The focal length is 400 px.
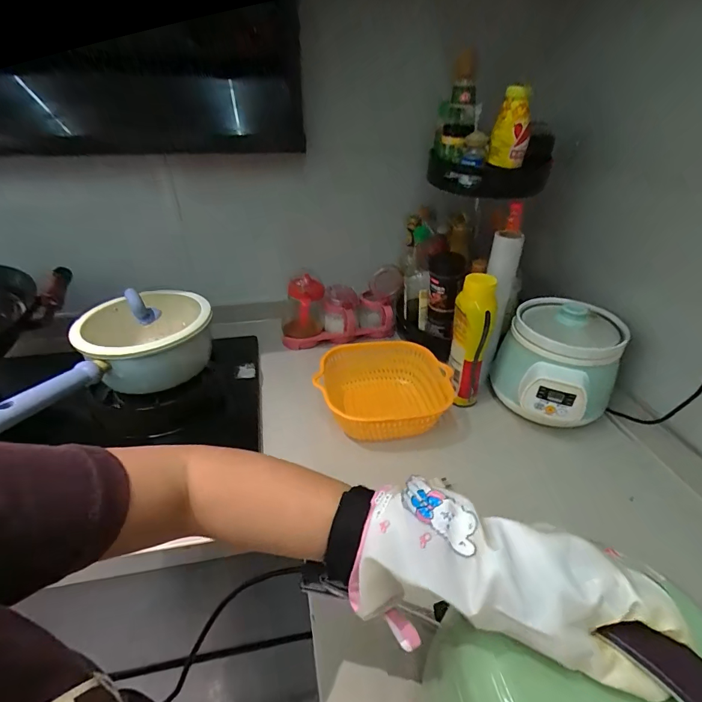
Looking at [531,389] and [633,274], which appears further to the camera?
[633,274]

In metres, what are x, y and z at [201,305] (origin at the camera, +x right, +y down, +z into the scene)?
(-0.266, -0.082, 0.710)

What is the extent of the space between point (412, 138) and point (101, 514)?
89.0 cm

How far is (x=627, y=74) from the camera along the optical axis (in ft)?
2.225

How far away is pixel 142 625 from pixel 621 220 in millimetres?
1183

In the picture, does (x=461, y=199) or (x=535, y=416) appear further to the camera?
(x=461, y=199)

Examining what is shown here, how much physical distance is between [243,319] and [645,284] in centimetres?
95.8

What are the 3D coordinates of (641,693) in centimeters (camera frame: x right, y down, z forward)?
(17.5, 20.6, 24.0)

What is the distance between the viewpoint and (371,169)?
101.7 centimetres

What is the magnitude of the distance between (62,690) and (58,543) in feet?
0.217

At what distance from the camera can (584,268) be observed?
95.2 centimetres

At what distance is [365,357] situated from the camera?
32.33 inches

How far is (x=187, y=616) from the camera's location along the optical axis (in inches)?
24.78

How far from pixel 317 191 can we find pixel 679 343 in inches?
37.14

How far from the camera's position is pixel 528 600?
24.1 cm

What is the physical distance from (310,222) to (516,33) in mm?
658

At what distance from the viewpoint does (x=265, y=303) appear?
3.273 ft

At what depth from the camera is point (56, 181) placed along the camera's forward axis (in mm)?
685

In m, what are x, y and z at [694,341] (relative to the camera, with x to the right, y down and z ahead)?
(0.804, -0.022, 0.936)

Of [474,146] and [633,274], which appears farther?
[633,274]

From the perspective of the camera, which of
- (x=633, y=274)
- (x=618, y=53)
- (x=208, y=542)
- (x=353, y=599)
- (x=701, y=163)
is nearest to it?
(x=353, y=599)

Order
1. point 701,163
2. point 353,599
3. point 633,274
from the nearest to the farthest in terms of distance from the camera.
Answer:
point 353,599
point 701,163
point 633,274

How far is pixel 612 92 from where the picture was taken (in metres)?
0.706
